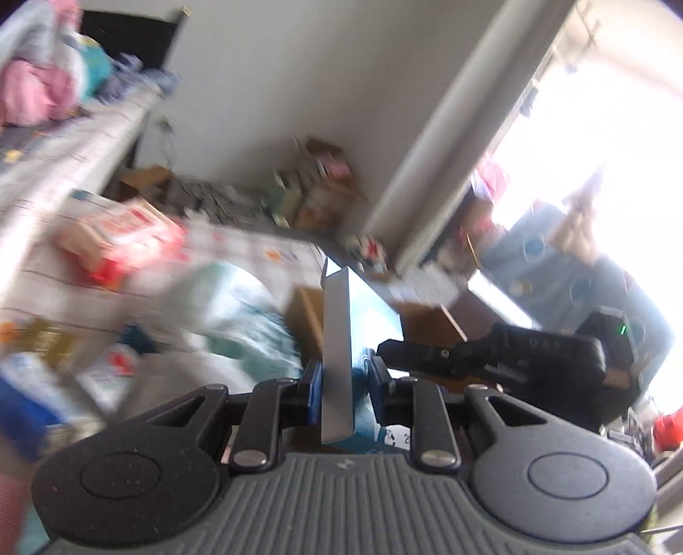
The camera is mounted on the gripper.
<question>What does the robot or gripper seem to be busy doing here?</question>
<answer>It seems to be picking up or putting down a slim box over an open cardboard box.</answer>
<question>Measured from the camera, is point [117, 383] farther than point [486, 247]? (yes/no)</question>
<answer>No.</answer>
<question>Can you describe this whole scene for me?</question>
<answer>A black two-fingered gripper reaches into a cluttered room, with a slim pale box held upright between its fingers and an open brown cardboard box just behind. Plastic bags and colourful packets lie on a checked cloth to the left, near a raised surface heaped with fabric. Another dark gripper-like device comes in from the right, where bright light pours in, and more boxes and clutter sit against the far wall.</answer>
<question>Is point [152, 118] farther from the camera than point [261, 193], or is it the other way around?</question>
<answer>point [261, 193]</answer>
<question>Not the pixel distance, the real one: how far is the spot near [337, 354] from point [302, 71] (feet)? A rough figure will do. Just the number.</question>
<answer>6</answer>
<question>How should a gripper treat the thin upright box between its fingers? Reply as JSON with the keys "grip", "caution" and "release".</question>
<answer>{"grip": "light, even pressure on the two opposite sides", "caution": "it looks like thin card, so squeezing hard could crush it", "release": "lower it until it is supported, then open the fingers slowly"}</answer>
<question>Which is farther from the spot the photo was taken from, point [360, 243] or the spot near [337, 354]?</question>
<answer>point [360, 243]</answer>
